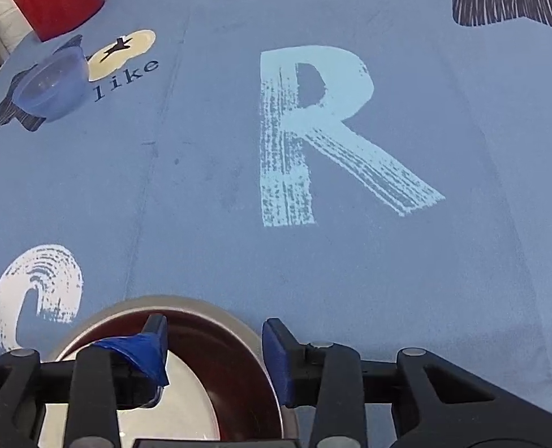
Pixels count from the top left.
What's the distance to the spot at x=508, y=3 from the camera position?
34.8 centimeters.
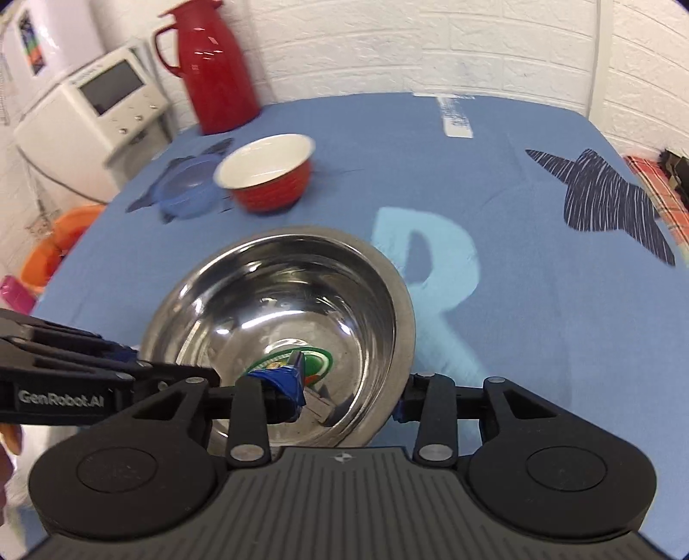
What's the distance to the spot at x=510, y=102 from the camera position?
47.4 centimeters.
